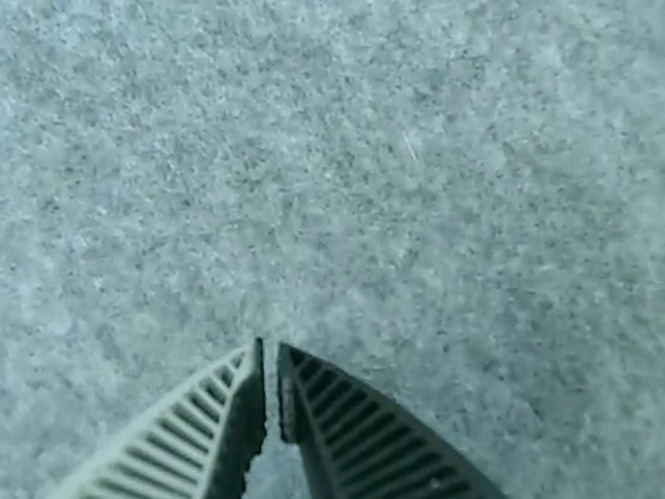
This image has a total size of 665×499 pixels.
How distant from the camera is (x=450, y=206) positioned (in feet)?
0.458

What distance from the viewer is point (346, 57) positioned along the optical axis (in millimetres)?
137

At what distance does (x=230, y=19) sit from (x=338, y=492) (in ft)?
0.319

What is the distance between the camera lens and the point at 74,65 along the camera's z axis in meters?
0.133

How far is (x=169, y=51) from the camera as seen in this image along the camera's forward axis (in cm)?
13.4

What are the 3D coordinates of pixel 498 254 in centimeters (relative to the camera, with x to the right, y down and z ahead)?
(3.6, 0.1, 14.1)

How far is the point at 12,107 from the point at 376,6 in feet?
0.259

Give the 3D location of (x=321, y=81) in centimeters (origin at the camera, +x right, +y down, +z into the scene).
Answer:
(-0.2, -3.6, 13.7)

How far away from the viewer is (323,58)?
5.39 inches

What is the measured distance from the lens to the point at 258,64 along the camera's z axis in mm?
136

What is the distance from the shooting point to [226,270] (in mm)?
136

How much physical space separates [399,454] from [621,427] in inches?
3.02

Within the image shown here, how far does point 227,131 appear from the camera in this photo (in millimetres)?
136

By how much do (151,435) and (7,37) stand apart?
0.294 ft

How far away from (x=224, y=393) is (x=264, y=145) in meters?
0.055

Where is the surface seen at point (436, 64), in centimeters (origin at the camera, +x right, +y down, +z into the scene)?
(2.2, -4.0, 13.9)

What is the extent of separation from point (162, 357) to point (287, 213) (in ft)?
0.131

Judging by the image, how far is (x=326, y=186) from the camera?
0.451ft
